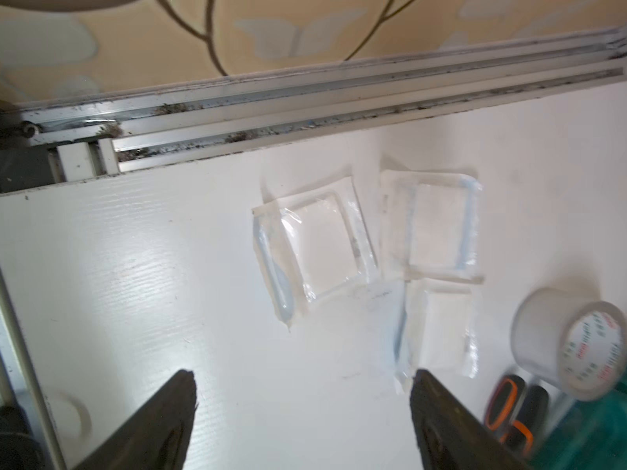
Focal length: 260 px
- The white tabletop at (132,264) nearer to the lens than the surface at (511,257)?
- Yes
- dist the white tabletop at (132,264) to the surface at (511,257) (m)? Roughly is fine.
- 0.37 meters
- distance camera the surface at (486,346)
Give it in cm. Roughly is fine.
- 29 centimeters
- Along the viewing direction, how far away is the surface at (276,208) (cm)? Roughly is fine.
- 23 centimeters
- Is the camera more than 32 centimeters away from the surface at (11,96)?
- No
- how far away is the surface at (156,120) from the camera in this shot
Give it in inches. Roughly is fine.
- 9 inches
